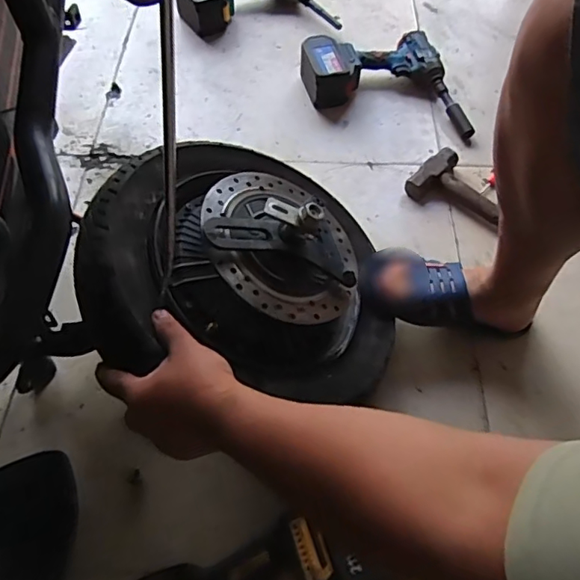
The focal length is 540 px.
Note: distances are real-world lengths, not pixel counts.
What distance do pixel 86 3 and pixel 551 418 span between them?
44.86 inches

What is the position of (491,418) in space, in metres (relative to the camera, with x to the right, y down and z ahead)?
(0.257, 0.164, 0.685)

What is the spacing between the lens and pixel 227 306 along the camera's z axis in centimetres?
58.4

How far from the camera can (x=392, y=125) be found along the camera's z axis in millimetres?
935

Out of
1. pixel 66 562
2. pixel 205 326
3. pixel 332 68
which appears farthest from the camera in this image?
pixel 332 68

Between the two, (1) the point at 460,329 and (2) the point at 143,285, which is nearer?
(2) the point at 143,285

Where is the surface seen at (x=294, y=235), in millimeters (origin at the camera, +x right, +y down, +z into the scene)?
(6, -58, 572)

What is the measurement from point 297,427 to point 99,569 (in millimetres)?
372

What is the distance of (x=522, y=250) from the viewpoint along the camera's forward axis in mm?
569

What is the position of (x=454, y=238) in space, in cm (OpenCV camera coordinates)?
(25.0, -7.8, 79.8)

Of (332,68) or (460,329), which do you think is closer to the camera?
(460,329)

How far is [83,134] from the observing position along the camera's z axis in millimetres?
918

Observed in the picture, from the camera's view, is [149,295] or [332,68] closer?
[149,295]

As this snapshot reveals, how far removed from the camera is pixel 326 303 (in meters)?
0.58

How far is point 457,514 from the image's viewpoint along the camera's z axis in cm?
28.2

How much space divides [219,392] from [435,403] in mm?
346

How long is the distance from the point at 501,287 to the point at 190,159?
401 millimetres

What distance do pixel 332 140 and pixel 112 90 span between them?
411 millimetres

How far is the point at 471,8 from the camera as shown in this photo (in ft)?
3.61

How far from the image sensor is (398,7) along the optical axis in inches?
43.32

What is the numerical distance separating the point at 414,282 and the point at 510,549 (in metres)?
0.45

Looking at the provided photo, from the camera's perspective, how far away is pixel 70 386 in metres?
0.70

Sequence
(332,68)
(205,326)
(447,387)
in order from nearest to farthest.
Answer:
(205,326) < (447,387) < (332,68)
